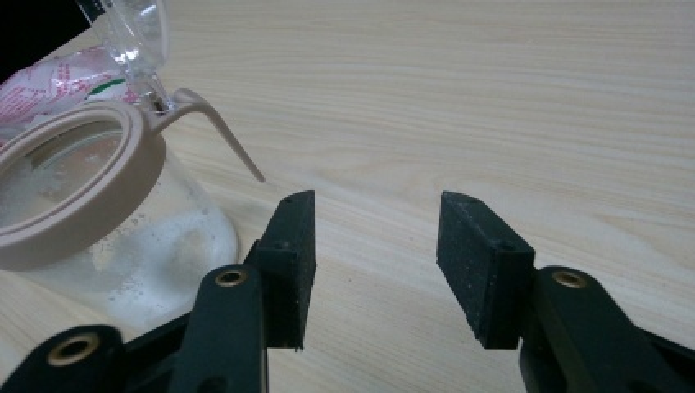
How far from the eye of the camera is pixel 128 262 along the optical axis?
14.4 centimetres

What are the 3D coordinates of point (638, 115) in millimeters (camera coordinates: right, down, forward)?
(175, -49, 211)

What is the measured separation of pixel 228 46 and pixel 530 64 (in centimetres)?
29.6

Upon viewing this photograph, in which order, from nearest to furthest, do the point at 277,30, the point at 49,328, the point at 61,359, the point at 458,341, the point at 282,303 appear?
the point at 61,359, the point at 282,303, the point at 458,341, the point at 49,328, the point at 277,30

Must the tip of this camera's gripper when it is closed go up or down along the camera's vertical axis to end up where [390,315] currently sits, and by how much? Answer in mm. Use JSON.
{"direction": "down", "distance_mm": 48}

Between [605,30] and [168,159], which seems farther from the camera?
[605,30]

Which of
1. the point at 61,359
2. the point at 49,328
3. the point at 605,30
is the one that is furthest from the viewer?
the point at 605,30

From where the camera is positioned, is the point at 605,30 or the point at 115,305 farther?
the point at 605,30

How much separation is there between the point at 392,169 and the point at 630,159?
0.428 ft

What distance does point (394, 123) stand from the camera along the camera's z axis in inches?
9.89

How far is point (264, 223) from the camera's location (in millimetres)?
220

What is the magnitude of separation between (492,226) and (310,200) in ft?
0.156

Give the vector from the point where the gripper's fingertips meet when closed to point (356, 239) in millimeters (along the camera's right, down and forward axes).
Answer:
(-3, 16, 87)

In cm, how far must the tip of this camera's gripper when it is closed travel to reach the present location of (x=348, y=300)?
7.9

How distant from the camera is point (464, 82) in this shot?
0.262m

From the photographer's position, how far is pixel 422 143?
23.4 cm

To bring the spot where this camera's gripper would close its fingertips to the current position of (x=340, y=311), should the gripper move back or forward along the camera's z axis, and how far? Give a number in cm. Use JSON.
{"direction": "forward", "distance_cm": 6.3}

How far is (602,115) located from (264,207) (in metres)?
0.217

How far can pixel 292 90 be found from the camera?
0.303 meters

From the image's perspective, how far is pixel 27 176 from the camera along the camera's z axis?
0.159 meters

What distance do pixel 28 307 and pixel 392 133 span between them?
25.6cm

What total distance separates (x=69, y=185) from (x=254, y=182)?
105 millimetres

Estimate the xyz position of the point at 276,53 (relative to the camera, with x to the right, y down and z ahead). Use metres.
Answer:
(-0.069, -0.142, 0.349)

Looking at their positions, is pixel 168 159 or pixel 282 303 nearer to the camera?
pixel 282 303

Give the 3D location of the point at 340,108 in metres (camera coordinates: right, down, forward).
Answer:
(-0.005, -0.068, 0.273)

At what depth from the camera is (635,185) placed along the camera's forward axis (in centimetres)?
18.3

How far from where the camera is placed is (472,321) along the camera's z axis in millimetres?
83
